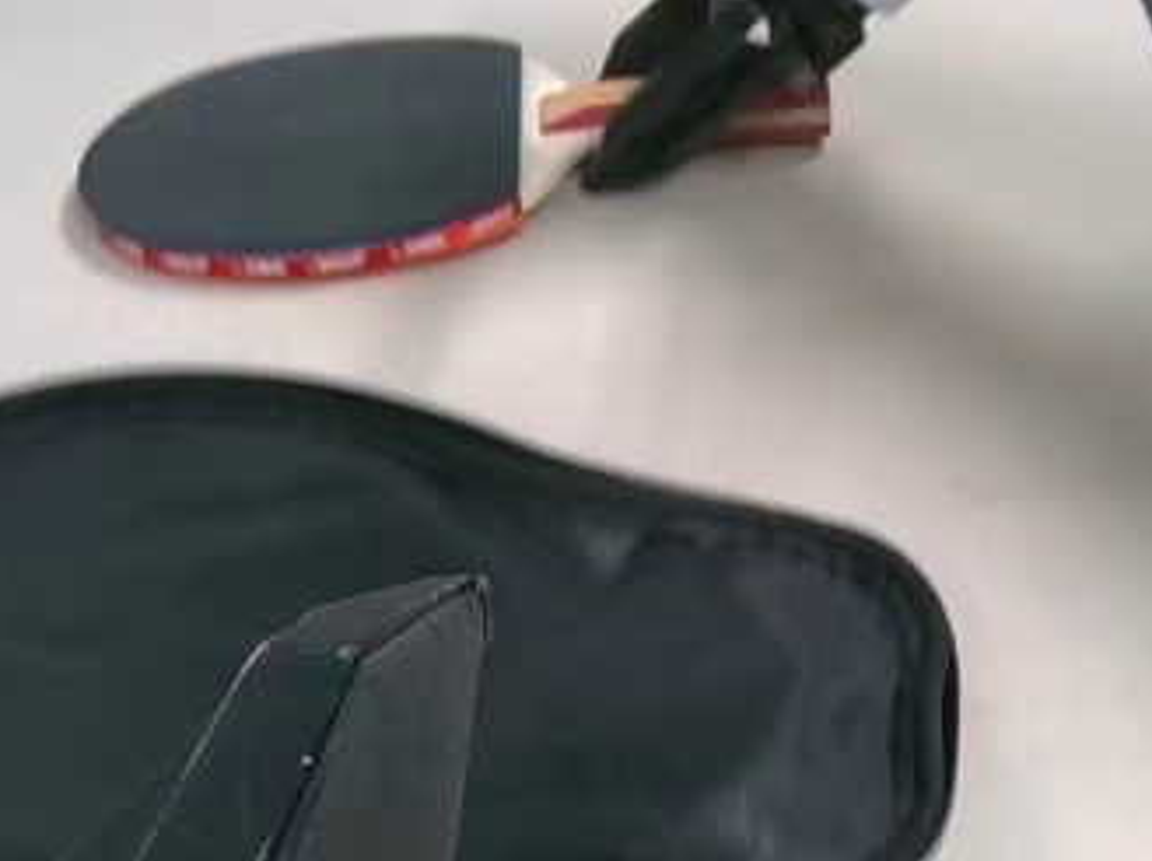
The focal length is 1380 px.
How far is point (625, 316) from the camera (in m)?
0.406
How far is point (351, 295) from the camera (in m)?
0.419
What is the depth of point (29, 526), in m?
0.329
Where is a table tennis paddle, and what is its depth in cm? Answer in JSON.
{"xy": [372, 152], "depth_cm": 46.6}
